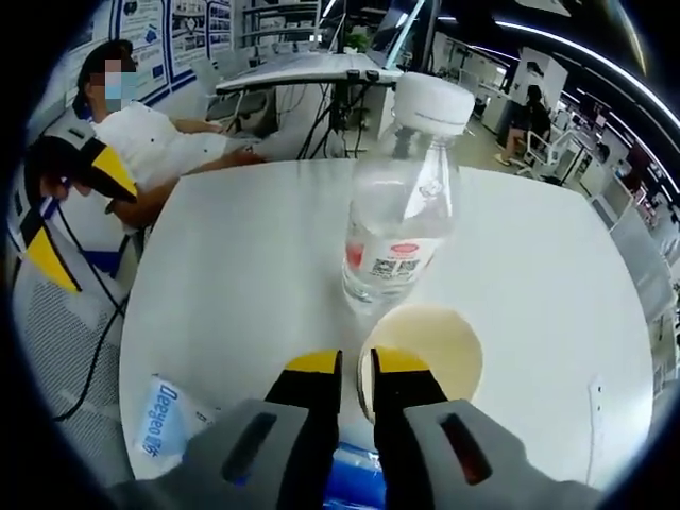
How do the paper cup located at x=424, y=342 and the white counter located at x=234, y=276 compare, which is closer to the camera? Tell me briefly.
The paper cup is closer to the camera.
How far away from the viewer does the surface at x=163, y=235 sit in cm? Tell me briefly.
Its depth is about 21.7 cm.
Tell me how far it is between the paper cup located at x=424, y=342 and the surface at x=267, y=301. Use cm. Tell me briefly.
Best guess: 13.8 cm.
